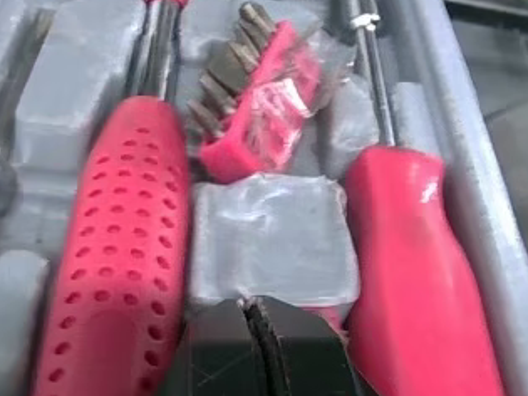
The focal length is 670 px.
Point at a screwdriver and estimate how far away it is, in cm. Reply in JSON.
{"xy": [421, 346], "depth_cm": 10.6}
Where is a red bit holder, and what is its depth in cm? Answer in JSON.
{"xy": [260, 136], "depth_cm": 13.6}
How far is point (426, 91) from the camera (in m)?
0.160
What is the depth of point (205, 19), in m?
0.166
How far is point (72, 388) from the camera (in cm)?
9.8
